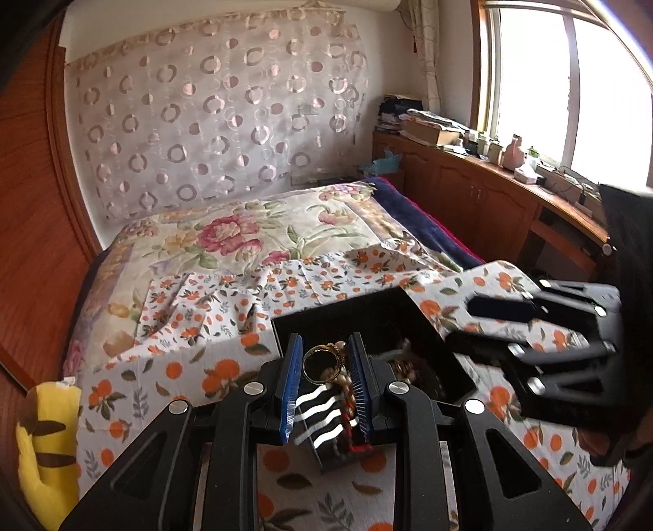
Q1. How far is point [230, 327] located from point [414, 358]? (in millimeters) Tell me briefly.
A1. approx 497 mm

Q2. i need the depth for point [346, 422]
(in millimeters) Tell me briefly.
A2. About 149 mm from the camera.

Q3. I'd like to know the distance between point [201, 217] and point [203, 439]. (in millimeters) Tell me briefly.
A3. 1215 mm or so.

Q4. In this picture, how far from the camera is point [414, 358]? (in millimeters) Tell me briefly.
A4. 201 mm or so.

